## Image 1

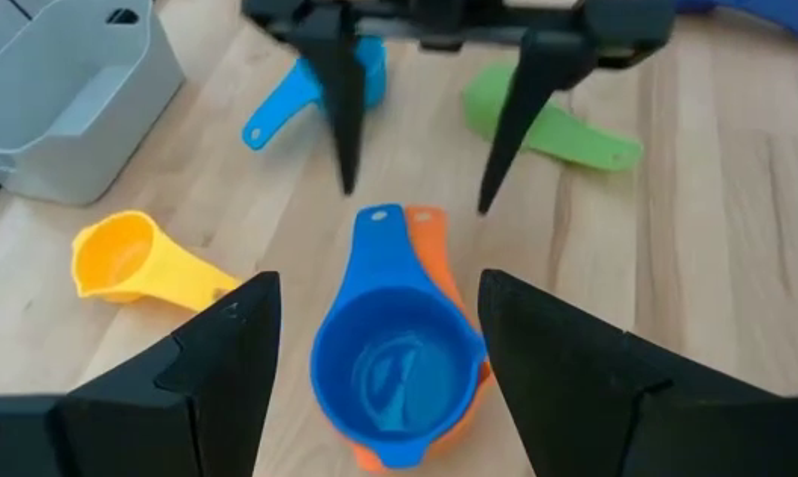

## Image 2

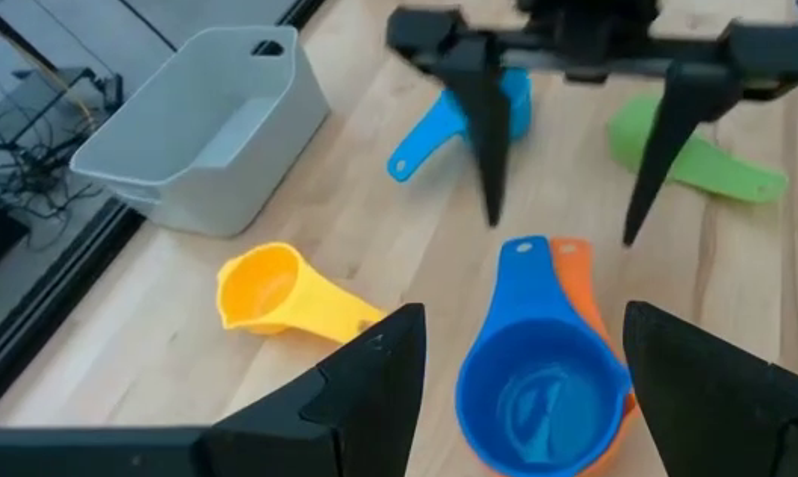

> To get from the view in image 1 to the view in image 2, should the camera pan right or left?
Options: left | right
left
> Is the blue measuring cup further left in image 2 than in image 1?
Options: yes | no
no
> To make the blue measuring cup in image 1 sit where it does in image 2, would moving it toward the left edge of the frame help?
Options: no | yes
no
